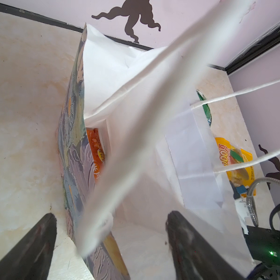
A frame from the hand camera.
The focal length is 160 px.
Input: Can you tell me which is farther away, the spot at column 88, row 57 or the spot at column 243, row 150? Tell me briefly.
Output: Looks like the spot at column 243, row 150.
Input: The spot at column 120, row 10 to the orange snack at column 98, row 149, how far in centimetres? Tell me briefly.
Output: Close to 41.6 cm.
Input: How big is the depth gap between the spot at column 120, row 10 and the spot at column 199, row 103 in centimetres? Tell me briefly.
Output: About 28.8 cm.
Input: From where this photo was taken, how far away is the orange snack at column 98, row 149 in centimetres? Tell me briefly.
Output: About 34.3 cm.
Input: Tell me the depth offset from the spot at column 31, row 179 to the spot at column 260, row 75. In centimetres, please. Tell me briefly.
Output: The spot at column 260, row 75 is farther by 52.0 cm.
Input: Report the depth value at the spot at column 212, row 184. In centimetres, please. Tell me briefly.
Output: 16.8 cm, roughly.
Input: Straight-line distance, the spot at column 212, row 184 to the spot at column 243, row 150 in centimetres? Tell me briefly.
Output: Around 50.5 cm, point to point.
